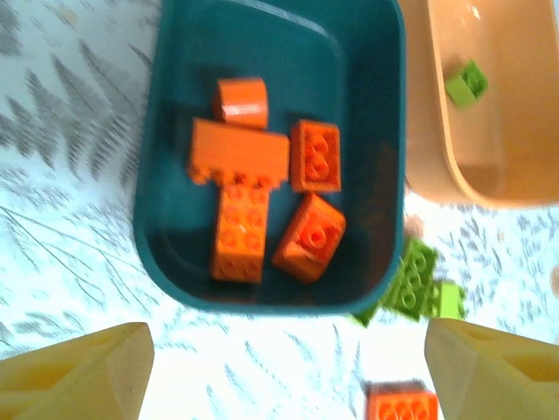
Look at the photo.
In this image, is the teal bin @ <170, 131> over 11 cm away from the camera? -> yes
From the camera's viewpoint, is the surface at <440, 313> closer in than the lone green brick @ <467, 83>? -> yes
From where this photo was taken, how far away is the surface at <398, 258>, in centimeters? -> 22.0
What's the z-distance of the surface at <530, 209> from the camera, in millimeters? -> 379
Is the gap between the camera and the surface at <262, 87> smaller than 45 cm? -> yes
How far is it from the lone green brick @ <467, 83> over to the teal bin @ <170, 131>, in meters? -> 0.280
